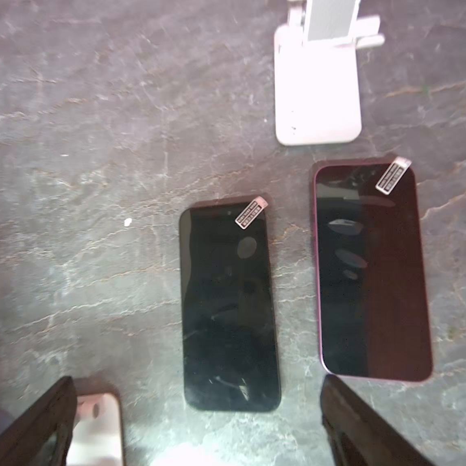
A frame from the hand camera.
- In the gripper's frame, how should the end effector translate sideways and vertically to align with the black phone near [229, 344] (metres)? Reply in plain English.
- The in-plane displacement from the gripper axis to the black phone near [229, 344] amounts to 0.029 m right and 0.075 m down.
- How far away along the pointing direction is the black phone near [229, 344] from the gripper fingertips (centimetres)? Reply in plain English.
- In the pointing direction, the distance still to close between the jaws and the black phone near [229, 344] is 9.0 cm.
